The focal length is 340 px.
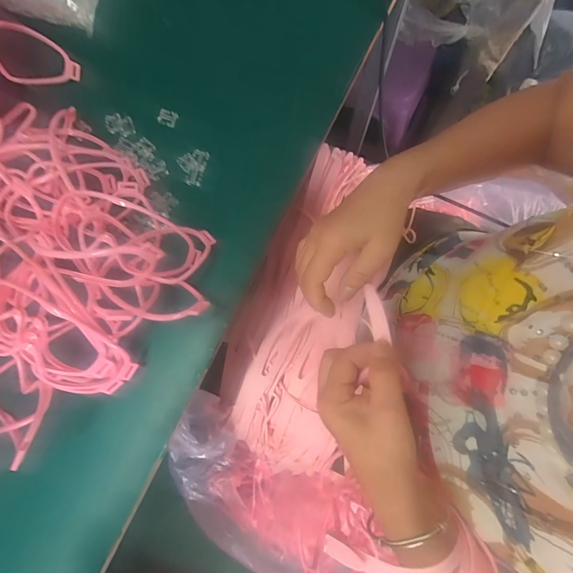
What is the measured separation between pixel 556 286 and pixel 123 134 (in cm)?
41.3

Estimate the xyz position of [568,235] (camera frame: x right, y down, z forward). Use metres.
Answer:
(0.186, -0.033, 0.225)

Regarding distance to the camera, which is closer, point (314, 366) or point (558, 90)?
point (558, 90)

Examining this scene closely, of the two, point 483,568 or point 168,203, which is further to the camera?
point 168,203

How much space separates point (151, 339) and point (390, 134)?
39.18 inches

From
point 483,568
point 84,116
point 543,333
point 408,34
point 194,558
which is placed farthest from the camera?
point 194,558

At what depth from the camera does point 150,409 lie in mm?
315

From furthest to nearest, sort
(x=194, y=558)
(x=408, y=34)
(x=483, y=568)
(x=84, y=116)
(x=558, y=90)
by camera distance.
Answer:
1. (x=194, y=558)
2. (x=408, y=34)
3. (x=84, y=116)
4. (x=558, y=90)
5. (x=483, y=568)

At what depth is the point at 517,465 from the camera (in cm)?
21.4

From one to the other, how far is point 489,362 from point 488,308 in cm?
4.2

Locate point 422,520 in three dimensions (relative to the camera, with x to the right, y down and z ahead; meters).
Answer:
(0.093, 0.160, 0.234)

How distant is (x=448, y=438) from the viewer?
0.875 ft

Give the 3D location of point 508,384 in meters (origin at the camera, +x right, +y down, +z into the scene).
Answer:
(0.144, 0.064, 0.222)

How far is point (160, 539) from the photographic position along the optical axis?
39.00 inches

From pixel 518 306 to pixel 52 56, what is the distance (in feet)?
1.683

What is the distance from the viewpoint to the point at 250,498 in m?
0.903

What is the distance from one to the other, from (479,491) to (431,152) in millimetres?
257

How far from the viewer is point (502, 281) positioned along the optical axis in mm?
264

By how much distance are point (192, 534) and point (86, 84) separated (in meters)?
1.185

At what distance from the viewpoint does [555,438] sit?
18.9 centimetres

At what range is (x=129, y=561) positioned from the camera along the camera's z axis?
0.916 metres

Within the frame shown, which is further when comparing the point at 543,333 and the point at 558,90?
the point at 558,90

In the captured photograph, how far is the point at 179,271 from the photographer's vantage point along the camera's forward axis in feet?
1.077
